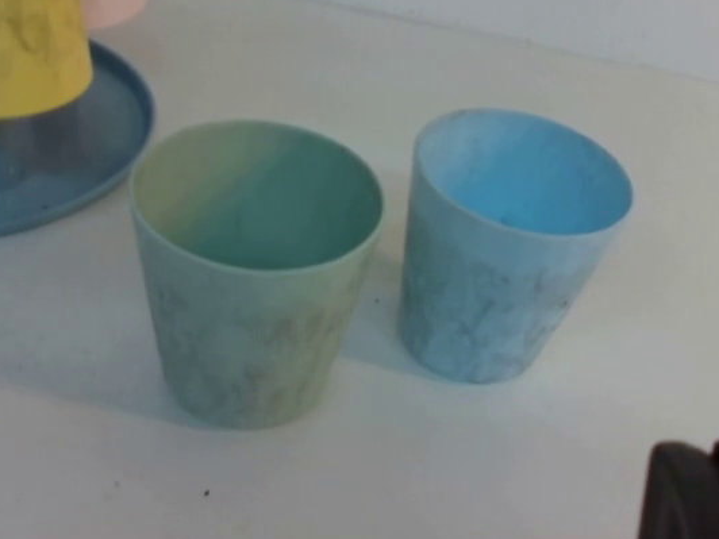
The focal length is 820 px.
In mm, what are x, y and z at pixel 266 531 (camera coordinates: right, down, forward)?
(-30, 85, 265)

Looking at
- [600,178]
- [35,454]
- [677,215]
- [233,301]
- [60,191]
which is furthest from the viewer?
[677,215]

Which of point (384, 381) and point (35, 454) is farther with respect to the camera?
point (384, 381)

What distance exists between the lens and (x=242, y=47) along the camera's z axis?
0.51m

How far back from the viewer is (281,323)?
0.25 metres

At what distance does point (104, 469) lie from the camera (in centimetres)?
27.3

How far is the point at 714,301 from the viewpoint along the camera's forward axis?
1.301 ft

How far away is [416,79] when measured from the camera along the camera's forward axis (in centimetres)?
52.0

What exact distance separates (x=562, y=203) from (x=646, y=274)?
0.331 feet

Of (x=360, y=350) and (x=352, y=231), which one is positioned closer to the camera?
(x=352, y=231)

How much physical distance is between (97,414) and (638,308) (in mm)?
243

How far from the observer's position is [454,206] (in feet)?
0.89

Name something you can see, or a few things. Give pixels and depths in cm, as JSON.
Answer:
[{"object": "light blue cup", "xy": [511, 251], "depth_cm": 27.3}, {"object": "stand", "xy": [50, 164], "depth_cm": 38.7}, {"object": "table", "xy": [492, 482], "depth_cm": 29.4}]

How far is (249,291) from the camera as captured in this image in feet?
0.76

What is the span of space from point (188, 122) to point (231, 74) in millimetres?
59

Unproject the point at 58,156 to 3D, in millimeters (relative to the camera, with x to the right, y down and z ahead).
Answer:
(-141, -53, 392)

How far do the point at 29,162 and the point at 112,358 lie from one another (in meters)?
0.12

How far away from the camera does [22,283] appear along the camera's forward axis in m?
0.33
